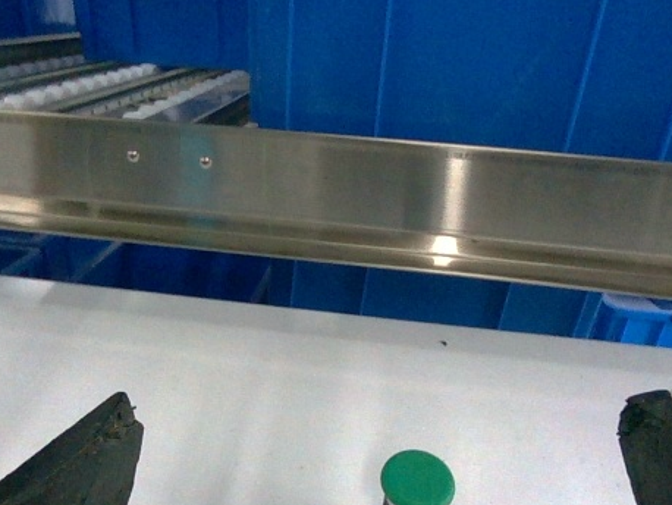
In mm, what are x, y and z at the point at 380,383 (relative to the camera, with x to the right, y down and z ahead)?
(34, 103, 456)

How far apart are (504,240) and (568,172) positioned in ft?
0.210

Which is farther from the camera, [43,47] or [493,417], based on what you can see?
[43,47]

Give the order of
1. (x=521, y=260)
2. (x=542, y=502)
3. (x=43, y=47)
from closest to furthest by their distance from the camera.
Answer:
1. (x=542, y=502)
2. (x=521, y=260)
3. (x=43, y=47)

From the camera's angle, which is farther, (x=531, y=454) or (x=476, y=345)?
(x=476, y=345)

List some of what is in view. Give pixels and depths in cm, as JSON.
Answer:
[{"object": "green mushroom-capped push-button", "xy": [415, 483], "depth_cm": 29.1}]

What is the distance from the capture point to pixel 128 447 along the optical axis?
0.305ft

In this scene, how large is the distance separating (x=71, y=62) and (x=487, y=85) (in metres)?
0.745

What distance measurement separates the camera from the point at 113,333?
0.493 metres

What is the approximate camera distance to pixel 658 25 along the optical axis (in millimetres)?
383

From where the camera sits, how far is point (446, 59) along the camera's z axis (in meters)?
0.405

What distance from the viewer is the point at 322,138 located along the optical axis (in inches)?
16.07

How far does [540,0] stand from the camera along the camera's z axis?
15.05 inches

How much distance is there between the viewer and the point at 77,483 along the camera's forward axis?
77 mm

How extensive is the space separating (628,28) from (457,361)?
26.6 cm

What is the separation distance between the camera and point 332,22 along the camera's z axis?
1.314ft

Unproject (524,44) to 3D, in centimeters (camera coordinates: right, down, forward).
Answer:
(12.3, -13.6, 39.6)

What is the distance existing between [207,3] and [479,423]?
2.313 feet
